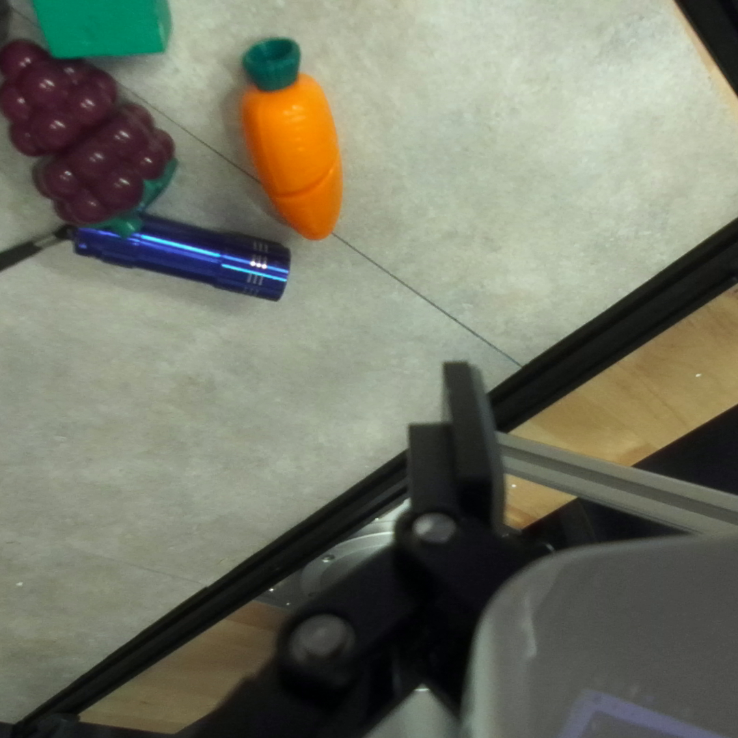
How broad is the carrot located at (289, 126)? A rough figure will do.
around 3 centimetres

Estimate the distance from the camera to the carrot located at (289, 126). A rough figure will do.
around 27 centimetres

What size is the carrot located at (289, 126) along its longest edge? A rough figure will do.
around 8 centimetres

